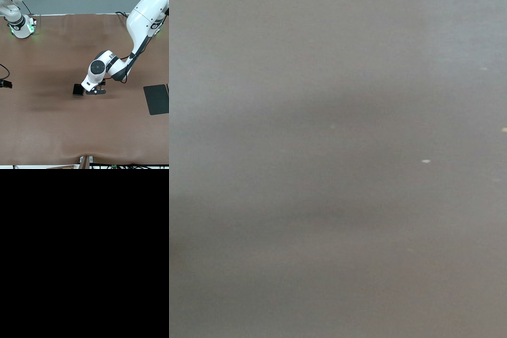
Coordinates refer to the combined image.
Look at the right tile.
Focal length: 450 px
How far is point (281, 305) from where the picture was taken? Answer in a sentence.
In camera coordinates, point (281, 305) has a depth of 50.8 cm.
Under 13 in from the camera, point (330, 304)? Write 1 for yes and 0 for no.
0
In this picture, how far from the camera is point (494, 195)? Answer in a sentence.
Point (494, 195) sits 42.8 cm from the camera.
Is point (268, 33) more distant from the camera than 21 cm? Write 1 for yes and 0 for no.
1
